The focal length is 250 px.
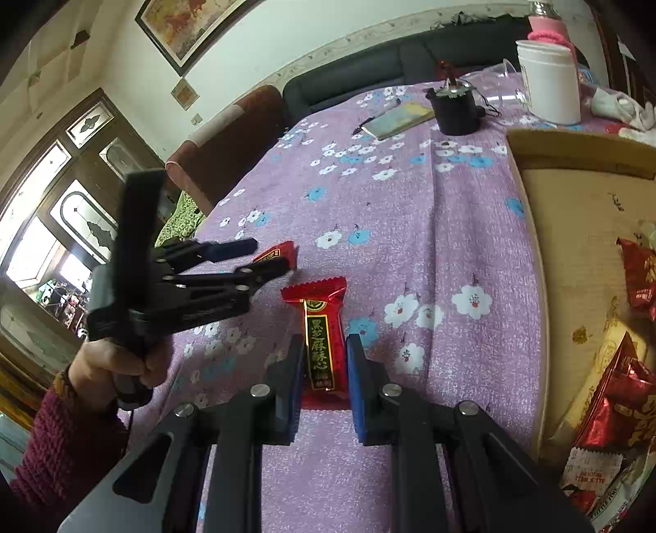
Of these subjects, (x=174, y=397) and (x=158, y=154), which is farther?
(x=158, y=154)

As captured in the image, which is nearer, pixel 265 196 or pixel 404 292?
pixel 404 292

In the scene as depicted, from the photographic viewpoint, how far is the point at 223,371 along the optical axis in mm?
205

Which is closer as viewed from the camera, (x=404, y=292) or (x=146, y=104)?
(x=404, y=292)

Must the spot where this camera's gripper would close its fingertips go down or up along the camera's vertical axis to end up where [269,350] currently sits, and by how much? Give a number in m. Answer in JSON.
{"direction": "down", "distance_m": 0.025}

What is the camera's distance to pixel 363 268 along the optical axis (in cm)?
19.8

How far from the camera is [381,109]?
38.7 cm

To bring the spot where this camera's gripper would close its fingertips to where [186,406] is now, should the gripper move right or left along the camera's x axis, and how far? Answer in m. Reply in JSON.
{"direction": "left", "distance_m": 0.047}

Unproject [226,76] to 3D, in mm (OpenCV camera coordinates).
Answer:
(-812, -1630, 1459)

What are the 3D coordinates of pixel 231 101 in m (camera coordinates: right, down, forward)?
(-0.815, -1.506, 1.683)

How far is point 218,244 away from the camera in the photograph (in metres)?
0.235

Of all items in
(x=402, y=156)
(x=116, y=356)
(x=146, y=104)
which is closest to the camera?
(x=116, y=356)

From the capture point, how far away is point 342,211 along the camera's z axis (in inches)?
10.08

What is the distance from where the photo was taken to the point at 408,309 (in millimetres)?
154

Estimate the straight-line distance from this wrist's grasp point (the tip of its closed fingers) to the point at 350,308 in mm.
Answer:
57

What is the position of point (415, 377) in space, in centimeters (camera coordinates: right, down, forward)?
(5.0, 5.7, 12.7)

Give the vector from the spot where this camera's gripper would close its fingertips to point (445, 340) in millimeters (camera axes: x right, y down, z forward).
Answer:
(68, 1, 1)

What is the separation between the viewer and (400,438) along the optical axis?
56 millimetres

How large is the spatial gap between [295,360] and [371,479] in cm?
8.5

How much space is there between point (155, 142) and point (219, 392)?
353.5 centimetres

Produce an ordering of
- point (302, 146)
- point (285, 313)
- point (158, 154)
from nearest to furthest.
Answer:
point (285, 313) → point (302, 146) → point (158, 154)

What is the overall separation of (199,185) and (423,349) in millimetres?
1382

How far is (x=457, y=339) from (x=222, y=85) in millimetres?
2372

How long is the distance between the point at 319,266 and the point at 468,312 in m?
0.132

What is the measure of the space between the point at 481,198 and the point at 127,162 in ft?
11.553

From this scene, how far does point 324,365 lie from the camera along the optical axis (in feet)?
0.356

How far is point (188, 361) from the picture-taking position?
0.781 ft
